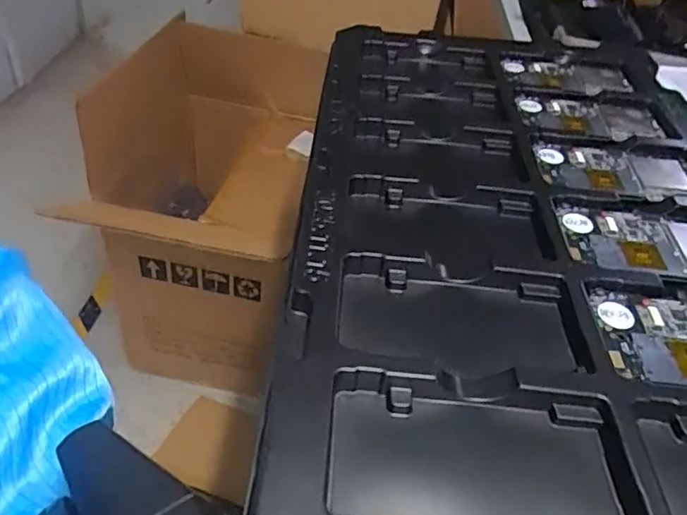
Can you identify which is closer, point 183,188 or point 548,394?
point 548,394

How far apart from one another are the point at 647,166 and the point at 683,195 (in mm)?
39

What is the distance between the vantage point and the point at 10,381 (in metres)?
0.217

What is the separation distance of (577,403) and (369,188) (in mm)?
201

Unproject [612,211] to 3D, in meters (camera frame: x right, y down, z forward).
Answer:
(0.191, -0.033, 0.395)

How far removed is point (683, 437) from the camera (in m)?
0.272

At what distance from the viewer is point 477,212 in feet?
1.320

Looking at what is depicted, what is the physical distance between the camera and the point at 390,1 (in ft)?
4.140

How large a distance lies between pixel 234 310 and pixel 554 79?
2.124 feet

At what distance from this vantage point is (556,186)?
0.411m

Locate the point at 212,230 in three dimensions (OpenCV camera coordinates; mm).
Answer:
(-204, -42, 871)

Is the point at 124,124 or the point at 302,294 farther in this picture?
the point at 124,124

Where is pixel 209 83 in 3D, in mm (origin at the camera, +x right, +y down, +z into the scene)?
(-278, -361, 1158)

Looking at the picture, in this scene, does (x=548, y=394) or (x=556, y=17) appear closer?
(x=548, y=394)

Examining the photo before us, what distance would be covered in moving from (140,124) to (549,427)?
35.55 inches

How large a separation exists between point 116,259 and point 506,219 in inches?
29.45

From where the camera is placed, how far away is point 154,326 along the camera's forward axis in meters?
1.048

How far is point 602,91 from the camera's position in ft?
1.773

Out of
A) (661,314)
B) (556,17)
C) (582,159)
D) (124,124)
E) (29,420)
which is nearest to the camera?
(29,420)

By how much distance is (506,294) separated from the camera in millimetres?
337

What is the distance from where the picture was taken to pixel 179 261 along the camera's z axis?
3.039ft

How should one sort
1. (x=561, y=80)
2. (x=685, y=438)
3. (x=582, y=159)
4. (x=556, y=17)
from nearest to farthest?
(x=685, y=438) < (x=582, y=159) < (x=561, y=80) < (x=556, y=17)

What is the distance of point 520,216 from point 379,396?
188 millimetres
